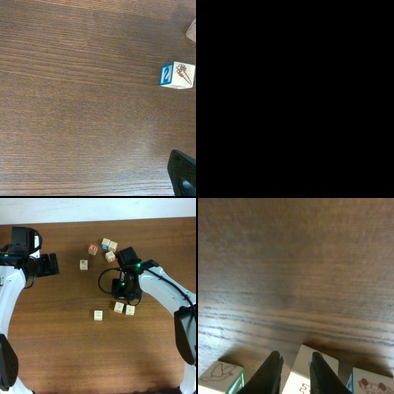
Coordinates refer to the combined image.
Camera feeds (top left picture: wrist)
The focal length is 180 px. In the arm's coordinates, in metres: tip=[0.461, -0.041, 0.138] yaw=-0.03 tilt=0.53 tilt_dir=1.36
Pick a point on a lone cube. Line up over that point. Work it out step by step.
Lone cube: at (177, 75)
Spot straight below the gripper: (70, 129)
Gap right in the image ~ 0.135 m
Gap up in the image ~ 0.073 m
Image right, in the arm's axes = (cos(yaw), sin(yaw)) = (cos(-0.03), sin(-0.03)) = (1.000, -0.030)
Image up, in the arm's axes = (-sin(yaw), cos(yaw)) = (0.030, 1.000)
Move = gap right * image right + gap up * image up = 0.135 * (1.000, -0.030) + 0.073 * (0.030, 1.000) = (0.137, 0.069) m
New position = tip + move = (0.461, -0.041) + (0.137, 0.069) = (0.598, 0.028) m
Distance to move = sqrt(0.137**2 + 0.069**2) = 0.153 m
Lined up to begin with (within 0.02 m)? 0.153 >= 0.02, so no
